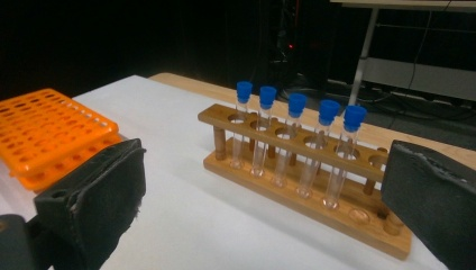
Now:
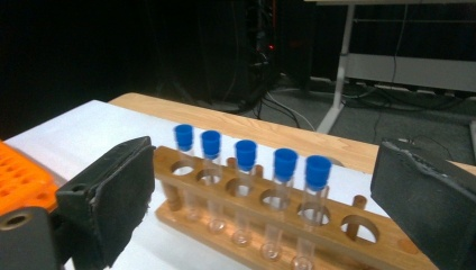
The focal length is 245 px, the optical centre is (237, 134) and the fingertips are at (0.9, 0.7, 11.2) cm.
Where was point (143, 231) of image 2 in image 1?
[192, 175]
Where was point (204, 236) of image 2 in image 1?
[247, 179]
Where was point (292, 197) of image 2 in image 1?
[329, 141]
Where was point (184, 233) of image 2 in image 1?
[228, 179]
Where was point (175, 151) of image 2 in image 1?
[228, 107]
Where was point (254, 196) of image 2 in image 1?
[298, 140]
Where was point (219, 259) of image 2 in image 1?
[259, 198]
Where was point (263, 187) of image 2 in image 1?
[305, 134]
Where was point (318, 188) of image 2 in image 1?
[353, 128]
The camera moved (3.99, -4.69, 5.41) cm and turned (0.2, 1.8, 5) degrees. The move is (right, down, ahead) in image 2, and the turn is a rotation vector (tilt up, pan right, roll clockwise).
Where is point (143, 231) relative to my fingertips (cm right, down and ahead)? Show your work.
Match in image 1: (192, 175)
Lens distortion: small
With the camera's turn undone = (192, 175) rotated by (-0.2, -1.8, -5) degrees = (188, 180)
Disparity in y = 180 - 231 = -51 px
Pixels from centre = 180 - 134 = 46 px
Depth = (focal length * move down - pixels from centre * move ahead) / disparity = (245 * (-4.69) - 46 * 5.41) / (-51) = (-1149.05 - 248.86) / (-51) = -1397.91 / (-51) = 27.4 cm
Right of the camera = (x - centre x) * depth / focal length = (143 - 237) * 27.4 / 245 = -10.5 cm
Down from the camera = (y - centre y) * depth / focal length = (231 - 134) * 27.4 / 245 = 10.8 cm
From the fingertips = (right, down, depth) - fingertips = (-10.5, 10.8, 27.4) - (0.9, 0.7, 11.2) = (-11.4, 10.1, 16.2) cm
Is that point where the fingertips would close? no
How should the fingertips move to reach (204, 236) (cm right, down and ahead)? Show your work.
Match in image 1: (247, 179)
Lens distortion: small
With the camera's turn undone = (247, 179) rotated by (-0.2, -1.8, -5) degrees = (243, 179)
Disparity in y = 179 - 236 = -57 px
Pixels from centre = 179 - 134 = 45 px
Depth = (focal length * move down - pixels from centre * move ahead) / disparity = (245 * (-4.69) - 45 * 5.41) / (-57) = (-1149.05 - 243.45) / (-57) = -1392.5 / (-57) = 24.4 cm
Right of the camera = (x - centre x) * depth / focal length = (204 - 237) * 24.4 / 245 = -3.3 cm
Down from the camera = (y - centre y) * depth / focal length = (236 - 134) * 24.4 / 245 = 10.2 cm
From the fingertips = (right, down, depth) - fingertips = (-3.3, 10.2, 24.4) - (0.9, 0.7, 11.2) = (-4.2, 9.5, 13.2) cm
Is that point where the fingertips would close? no
